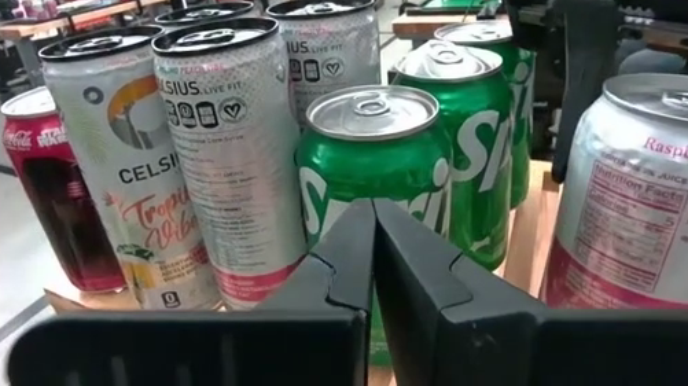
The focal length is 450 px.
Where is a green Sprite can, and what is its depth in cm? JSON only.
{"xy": [375, 151], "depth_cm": 16.2}
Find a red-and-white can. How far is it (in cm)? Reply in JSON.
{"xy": [665, 214], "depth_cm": 13.9}
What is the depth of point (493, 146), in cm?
21.3
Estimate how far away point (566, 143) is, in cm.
18.5
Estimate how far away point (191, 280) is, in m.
0.237
